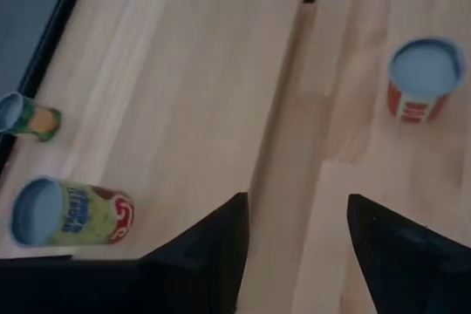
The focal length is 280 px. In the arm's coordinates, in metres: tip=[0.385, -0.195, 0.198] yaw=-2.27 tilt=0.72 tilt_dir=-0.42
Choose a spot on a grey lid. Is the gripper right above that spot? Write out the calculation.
Grey lid: at (37, 203)
Spot straight below the gripper: (334, 240)
Gap right in the picture ≈ -0.261 m
Gap up in the picture ≈ 0.030 m
Picture right, in the arm's axes = (cos(yaw), sin(yaw)) = (cos(-2.27), sin(-2.27)) = (-0.644, -0.765)
Picture up, in the arm's axes = (-sin(yaw), cos(yaw)) = (0.765, -0.644)
Move = gap right × picture right + gap up × picture up = -0.261 × (-0.644, -0.765) + 0.030 × (0.765, -0.644) = (0.191, 0.180) m
Goal = tip + move = (0.385, -0.195) + (0.191, 0.180) = (0.576, -0.015) m
Length of the move = √(0.191² + 0.180²) = 0.262 m
Lined up (within 0.02 m)? 0.262 ≥ 0.02, so no
